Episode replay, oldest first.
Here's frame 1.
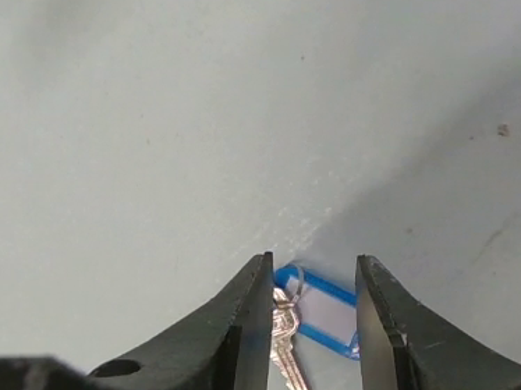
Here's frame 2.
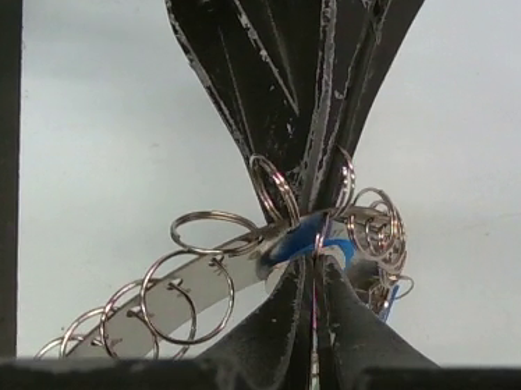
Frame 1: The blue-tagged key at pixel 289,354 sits 7.2cm from the gripper's fingertips.
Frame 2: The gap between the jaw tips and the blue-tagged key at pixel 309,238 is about 1.6cm.
